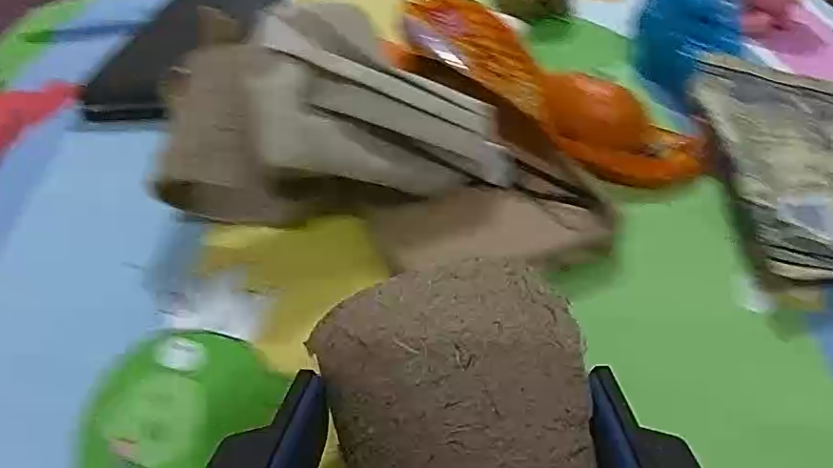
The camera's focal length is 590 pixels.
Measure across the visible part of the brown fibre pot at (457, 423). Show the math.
Actual size ≈ 5.0 cm
Edge pixels: (339, 441), (584, 365)
Size in pixels = √((584 − 339)² + (441 − 365)²) = 257 px
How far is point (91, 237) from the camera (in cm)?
19.2
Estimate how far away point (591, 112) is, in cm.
20.8
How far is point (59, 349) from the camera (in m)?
0.15
